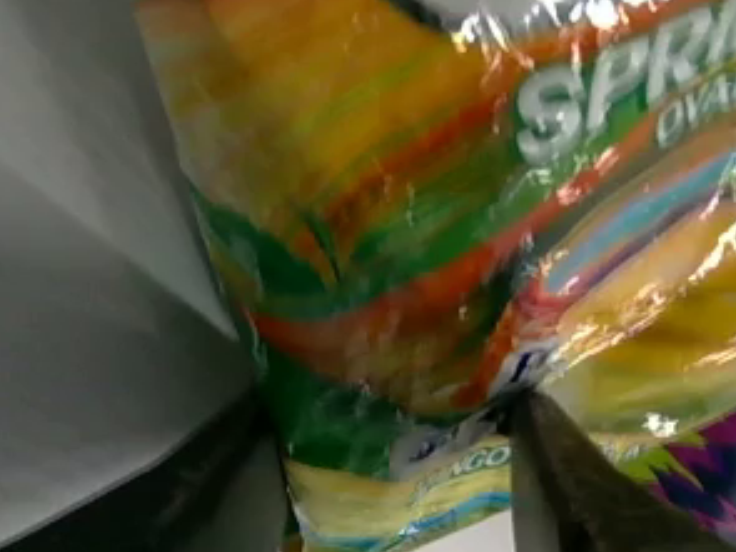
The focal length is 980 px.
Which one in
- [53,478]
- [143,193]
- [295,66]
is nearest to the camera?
[295,66]

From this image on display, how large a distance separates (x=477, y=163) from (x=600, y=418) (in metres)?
0.065

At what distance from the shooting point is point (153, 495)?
0.331 ft

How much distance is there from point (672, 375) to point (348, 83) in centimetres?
7.8

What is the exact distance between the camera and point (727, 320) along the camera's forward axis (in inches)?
5.49

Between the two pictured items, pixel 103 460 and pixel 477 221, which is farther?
pixel 103 460

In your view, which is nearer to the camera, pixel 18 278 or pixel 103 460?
pixel 18 278

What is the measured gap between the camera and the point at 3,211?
0.100 meters

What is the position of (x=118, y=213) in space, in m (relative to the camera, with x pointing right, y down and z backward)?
(-0.027, -0.007, -0.111)

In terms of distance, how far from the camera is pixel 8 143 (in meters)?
0.096

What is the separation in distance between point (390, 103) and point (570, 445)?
48 mm

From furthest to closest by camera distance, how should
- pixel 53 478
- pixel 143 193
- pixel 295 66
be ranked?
pixel 53 478 > pixel 143 193 > pixel 295 66

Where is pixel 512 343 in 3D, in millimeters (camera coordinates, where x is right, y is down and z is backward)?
(18, 8, -122)

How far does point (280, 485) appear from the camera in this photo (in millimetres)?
139

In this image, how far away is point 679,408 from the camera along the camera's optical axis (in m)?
0.154

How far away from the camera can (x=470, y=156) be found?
9.9 cm

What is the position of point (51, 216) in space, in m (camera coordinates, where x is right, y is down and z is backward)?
(-0.033, -0.006, -0.105)

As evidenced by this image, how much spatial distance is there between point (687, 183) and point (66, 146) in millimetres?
71

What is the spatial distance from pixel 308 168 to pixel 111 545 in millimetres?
39

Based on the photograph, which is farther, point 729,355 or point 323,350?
point 729,355

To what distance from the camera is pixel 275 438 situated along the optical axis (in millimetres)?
132

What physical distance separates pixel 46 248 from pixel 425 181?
1.63 inches

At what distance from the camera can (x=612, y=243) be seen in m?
0.117
